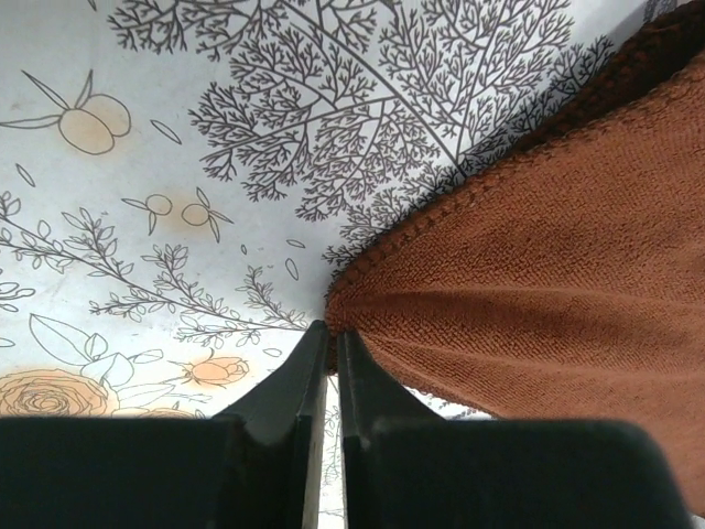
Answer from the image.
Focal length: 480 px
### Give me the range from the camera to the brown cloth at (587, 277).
From the viewpoint of this photo, the brown cloth at (587, 277) is 15.5 cm away.

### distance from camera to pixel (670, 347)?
The camera sees pixel (670, 347) at a depth of 20.8 cm.

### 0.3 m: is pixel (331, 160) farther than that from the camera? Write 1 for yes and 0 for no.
0

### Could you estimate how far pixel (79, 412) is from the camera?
Measured from the camera, pixel (79, 412) is 16.1 cm away.

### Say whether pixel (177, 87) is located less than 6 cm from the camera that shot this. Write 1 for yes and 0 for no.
0

